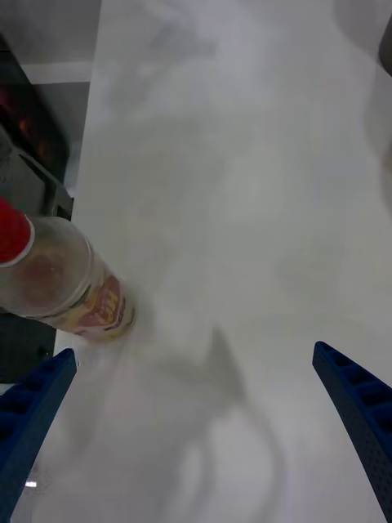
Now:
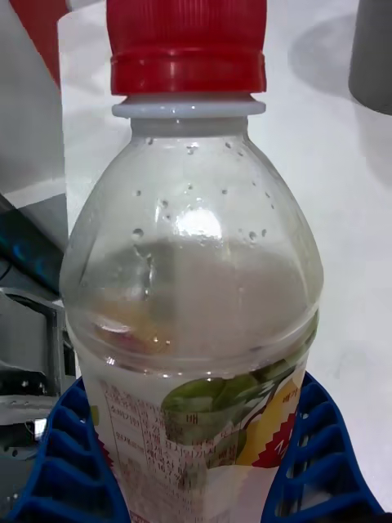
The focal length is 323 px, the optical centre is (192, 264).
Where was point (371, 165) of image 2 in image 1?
[366, 125]
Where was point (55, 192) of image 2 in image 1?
[74, 78]
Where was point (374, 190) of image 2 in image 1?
[359, 146]
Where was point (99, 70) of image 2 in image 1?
out of view
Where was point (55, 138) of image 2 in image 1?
[85, 18]
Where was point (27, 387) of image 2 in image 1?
hidden
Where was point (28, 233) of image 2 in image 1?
[38, 113]
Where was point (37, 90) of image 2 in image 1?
out of view
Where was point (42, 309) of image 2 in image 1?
[45, 178]
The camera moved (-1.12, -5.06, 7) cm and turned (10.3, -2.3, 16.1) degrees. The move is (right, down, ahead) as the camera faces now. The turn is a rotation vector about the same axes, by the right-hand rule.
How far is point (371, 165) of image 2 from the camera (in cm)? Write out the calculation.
In image 1: (366, 125)
Lens distortion: small
Without the rotation = (366, 125) rotated by (-10.3, 2.3, -16.1) degrees = (334, 146)
Shift in x = 334 - 371 = -37 px
Pixels from centre = 334 - 192 = 142 px
Depth = (focal length * move right - pixels from centre * move ahead) / shift = (323 * (-1.12) - 142 * 7) / (-37) = (-361.76 - 994) / (-37) = -1355.76 / (-37) = 36.6 cm
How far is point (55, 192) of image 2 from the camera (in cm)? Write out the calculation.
In image 1: (74, 78)
Lens distortion: small
Without the rotation = (74, 78) rotated by (-10.3, 2.3, -16.1) degrees = (61, 184)
Shift in y = 184 - 192 = -8 px, too small to triangulate
Depth by eye ≈ 116.4 cm
